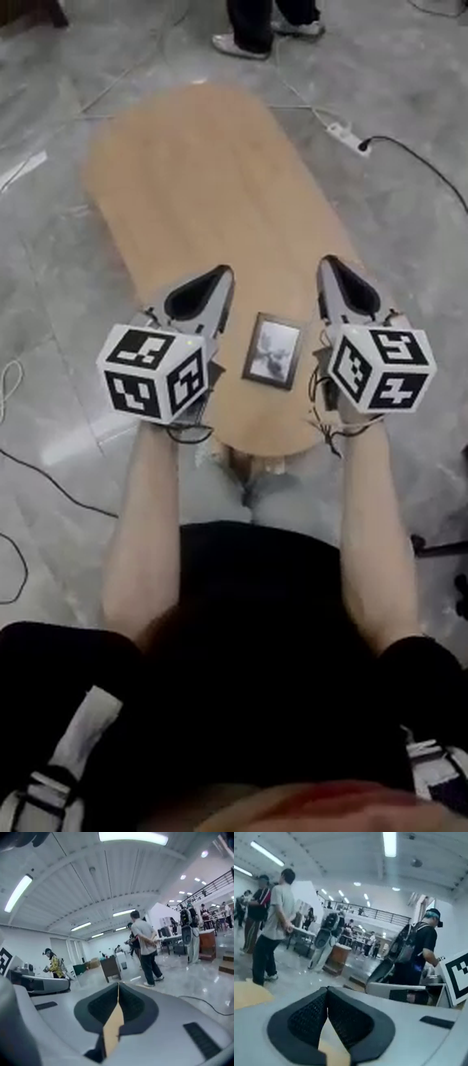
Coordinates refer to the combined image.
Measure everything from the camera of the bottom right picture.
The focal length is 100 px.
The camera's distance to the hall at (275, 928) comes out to ninety-four centimetres.
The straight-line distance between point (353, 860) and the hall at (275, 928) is two hundred fifty-six centimetres.
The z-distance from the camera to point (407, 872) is two hundred seven centimetres.
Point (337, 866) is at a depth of two hundred fifty-two centimetres.
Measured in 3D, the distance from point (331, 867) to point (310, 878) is one hundred centimetres.
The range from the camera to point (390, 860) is one hundred eighty-six centimetres.
